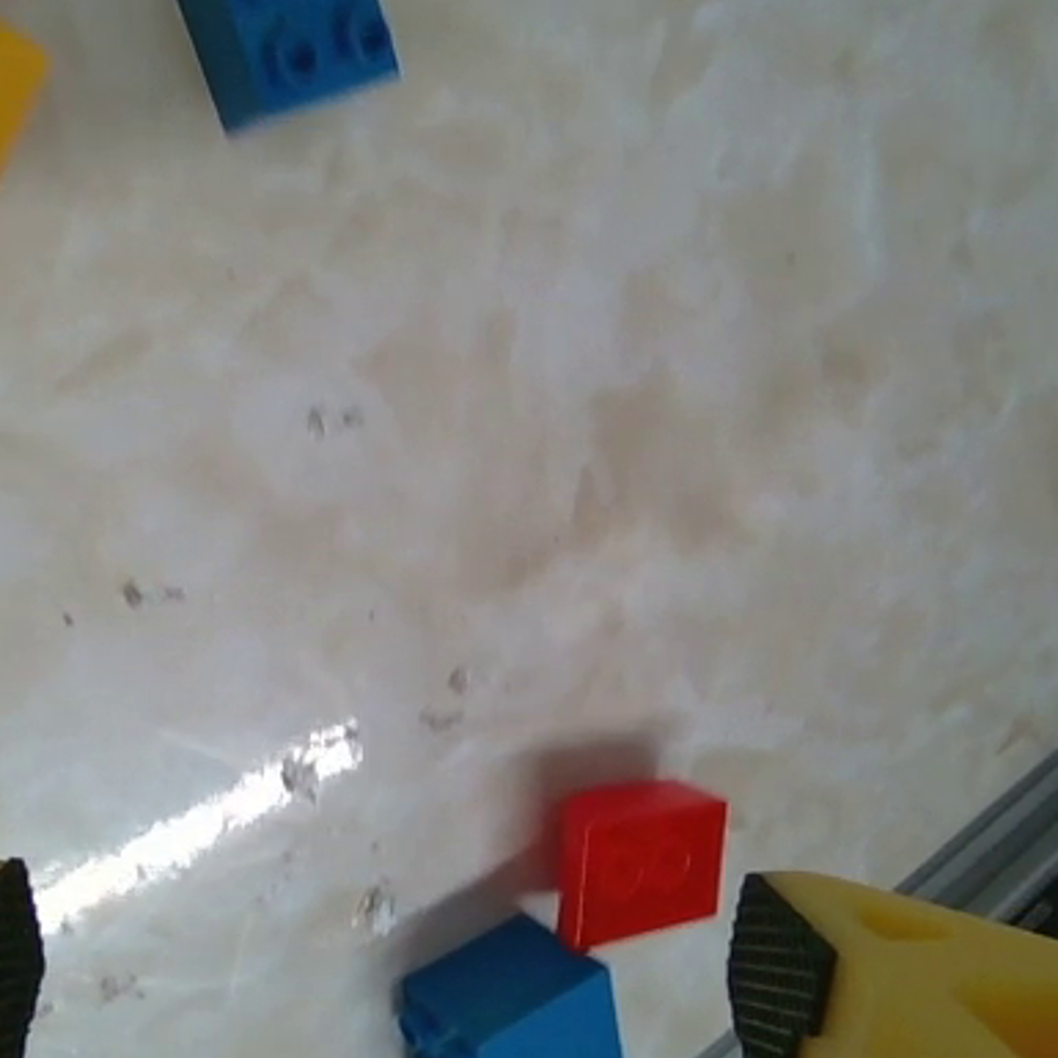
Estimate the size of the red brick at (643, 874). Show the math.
Actual span ≈ 3.6 cm
Edges: (643, 784), (643, 932)
Span in the image = 932 - 784 = 148 px
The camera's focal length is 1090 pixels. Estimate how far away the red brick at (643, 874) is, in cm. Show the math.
Distance from the camera = focal length × actual span / span in the image = 1090 × 3.6 / 148 = 26.5 cm
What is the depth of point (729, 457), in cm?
29.5
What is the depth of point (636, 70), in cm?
26.5
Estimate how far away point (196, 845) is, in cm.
22.6
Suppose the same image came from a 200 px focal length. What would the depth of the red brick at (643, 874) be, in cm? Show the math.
Distance from the camera = focal length × actual span / span in the image = 200 × 3.6 / 148 = 4.9 cm
